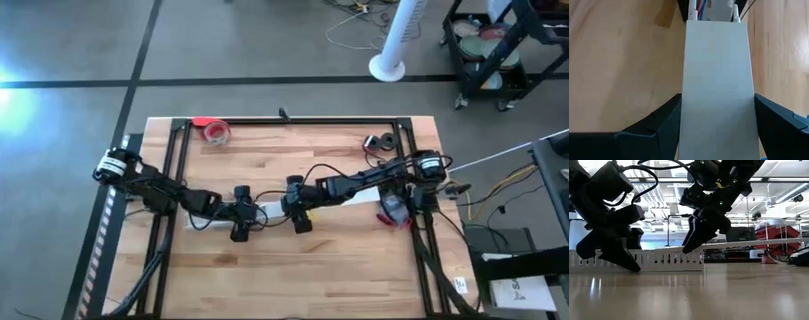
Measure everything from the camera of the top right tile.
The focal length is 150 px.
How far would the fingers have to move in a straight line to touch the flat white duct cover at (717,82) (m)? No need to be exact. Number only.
0.02
